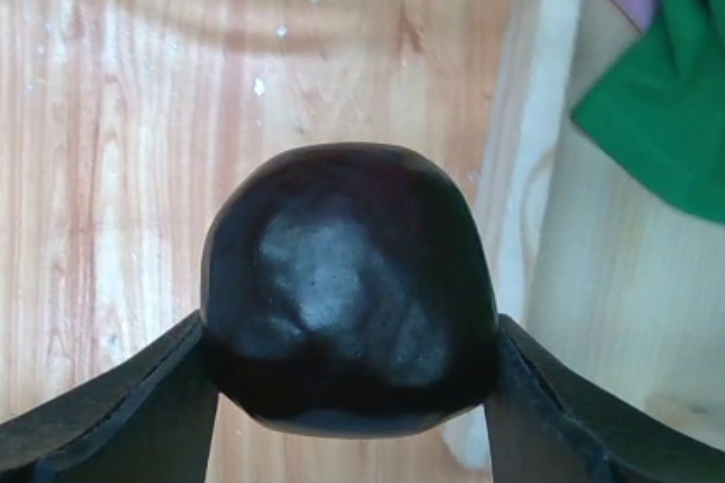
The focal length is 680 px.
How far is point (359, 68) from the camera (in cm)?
30.0
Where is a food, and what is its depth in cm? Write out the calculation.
Location: (350, 317)
Endpoints: (348, 144), (348, 435)
Size in the image = 435 - 144 = 291 px
True size ~ 5.3 cm
Depth = focal length * true size / size in the image = 680 * 5.3 / 291 = 12.4 cm
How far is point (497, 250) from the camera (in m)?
0.257
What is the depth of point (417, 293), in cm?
11.6
